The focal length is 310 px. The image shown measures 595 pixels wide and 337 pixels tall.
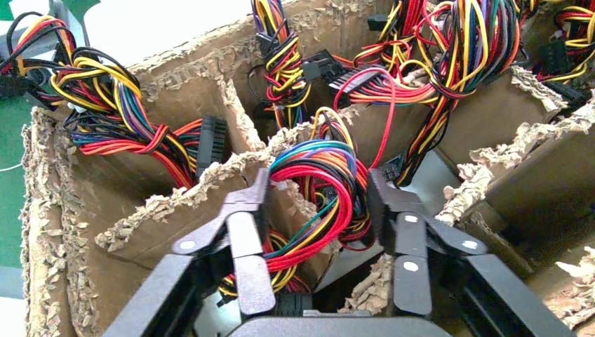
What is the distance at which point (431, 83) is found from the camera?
0.620 feet

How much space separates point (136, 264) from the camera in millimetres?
198

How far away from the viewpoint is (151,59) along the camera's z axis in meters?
0.209

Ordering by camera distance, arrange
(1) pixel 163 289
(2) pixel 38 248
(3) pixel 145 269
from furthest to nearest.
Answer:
1. (3) pixel 145 269
2. (2) pixel 38 248
3. (1) pixel 163 289

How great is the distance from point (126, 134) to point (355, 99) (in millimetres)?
146

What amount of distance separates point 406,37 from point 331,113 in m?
0.107

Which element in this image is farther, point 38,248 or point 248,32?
point 248,32

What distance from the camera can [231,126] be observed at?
0.232m

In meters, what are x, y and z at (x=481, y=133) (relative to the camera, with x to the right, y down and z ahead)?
(0.133, -0.028, 0.222)

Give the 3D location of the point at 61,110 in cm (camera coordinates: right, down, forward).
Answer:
(-15.5, -4.0, 19.7)

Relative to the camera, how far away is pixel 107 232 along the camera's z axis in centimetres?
16.7

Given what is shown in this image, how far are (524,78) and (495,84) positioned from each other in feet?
0.052

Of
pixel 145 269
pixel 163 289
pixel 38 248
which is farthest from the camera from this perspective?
pixel 145 269

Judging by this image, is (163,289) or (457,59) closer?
(163,289)

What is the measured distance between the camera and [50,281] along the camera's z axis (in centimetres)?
14.2

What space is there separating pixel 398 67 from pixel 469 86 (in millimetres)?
48

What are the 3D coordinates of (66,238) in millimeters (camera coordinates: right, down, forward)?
(-123, 35, 159)

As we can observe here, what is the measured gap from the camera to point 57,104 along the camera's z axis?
0.192 metres

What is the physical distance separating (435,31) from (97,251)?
0.235 m

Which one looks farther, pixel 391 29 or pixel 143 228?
pixel 391 29

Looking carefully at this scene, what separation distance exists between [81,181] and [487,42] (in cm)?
24.8

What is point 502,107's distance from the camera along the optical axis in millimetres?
201

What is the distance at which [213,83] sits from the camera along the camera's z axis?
9.34 inches
